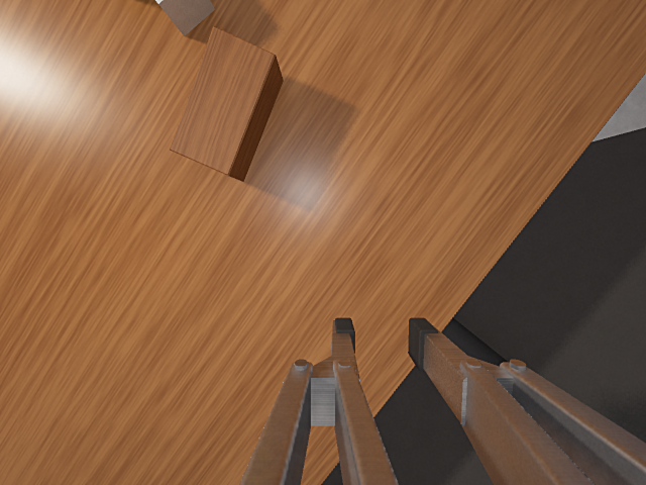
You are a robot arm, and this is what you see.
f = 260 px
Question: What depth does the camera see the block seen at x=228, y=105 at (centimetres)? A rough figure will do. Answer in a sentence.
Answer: Measured from the camera, the block seen at x=228, y=105 is 20 centimetres away.

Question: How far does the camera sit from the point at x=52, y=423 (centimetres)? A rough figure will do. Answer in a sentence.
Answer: Relative to the camera, the point at x=52, y=423 sits at a depth of 27 centimetres.

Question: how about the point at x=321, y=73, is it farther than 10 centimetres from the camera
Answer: yes

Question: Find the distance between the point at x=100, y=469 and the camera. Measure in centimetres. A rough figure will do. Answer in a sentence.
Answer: Along the camera's viewing axis, the point at x=100, y=469 is 28 centimetres out.

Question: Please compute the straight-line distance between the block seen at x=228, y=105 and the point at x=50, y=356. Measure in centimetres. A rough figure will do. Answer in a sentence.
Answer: The real-world distance between the block seen at x=228, y=105 and the point at x=50, y=356 is approximately 31 centimetres.

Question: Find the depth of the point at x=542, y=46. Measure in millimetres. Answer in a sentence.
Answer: The point at x=542, y=46 appears at a camera distance of 230 millimetres.

